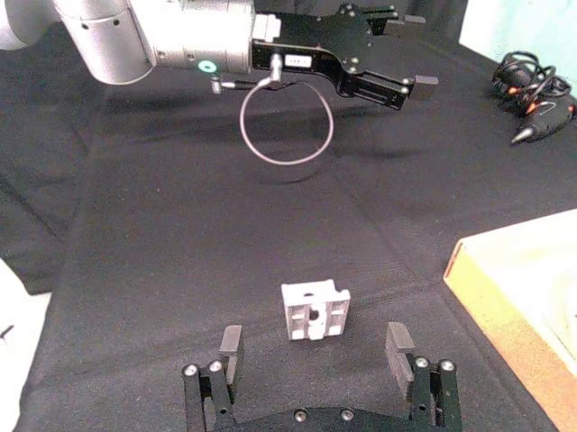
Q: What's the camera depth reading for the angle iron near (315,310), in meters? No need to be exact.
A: Approx. 0.20 metres
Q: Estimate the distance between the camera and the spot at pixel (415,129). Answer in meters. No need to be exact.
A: Approx. 0.41 metres
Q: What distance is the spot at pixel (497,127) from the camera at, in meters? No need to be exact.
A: Approx. 0.41 metres
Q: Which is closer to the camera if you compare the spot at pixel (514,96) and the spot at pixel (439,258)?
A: The spot at pixel (439,258)
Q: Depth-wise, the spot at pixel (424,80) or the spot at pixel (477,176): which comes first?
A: The spot at pixel (424,80)
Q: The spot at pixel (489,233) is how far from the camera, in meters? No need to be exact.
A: Approx. 0.23 metres
